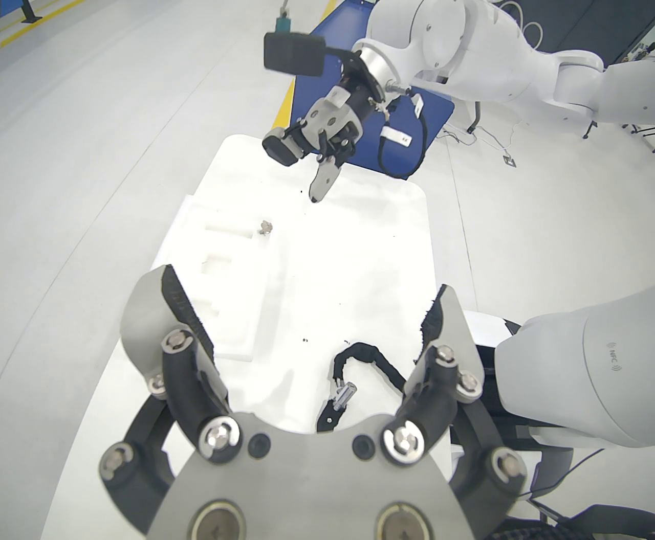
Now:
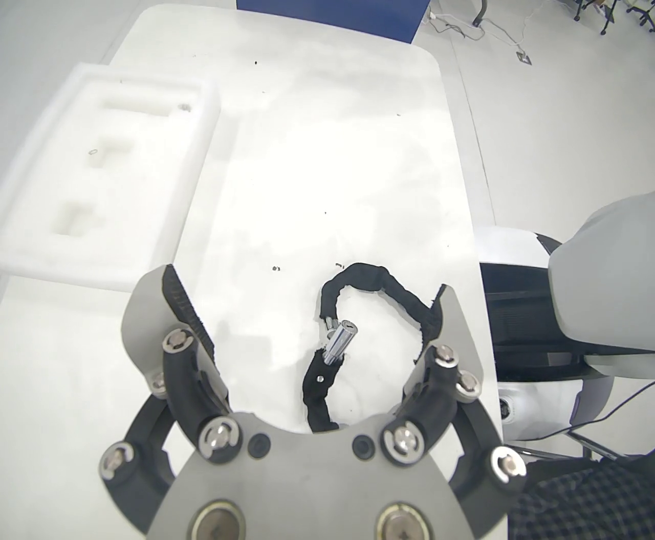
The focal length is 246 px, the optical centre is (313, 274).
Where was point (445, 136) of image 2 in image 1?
[425, 253]
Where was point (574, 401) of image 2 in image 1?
[534, 470]
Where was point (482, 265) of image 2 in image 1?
hidden
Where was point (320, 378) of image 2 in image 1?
[329, 420]
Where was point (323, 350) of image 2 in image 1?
[333, 400]
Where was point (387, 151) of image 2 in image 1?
[384, 263]
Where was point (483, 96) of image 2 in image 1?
[471, 193]
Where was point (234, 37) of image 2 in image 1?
[287, 169]
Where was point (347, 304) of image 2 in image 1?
[350, 371]
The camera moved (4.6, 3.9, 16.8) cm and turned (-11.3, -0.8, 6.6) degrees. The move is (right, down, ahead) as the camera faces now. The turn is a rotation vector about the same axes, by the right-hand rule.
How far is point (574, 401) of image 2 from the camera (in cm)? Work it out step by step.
Match in image 1: (534, 470)
Lens distortion: too large to triangulate
Estimated depth ≈ 57.8 cm
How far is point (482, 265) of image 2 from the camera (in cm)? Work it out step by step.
Match in image 1: hidden, so can't triangulate
Estimated depth ≈ 65.8 cm
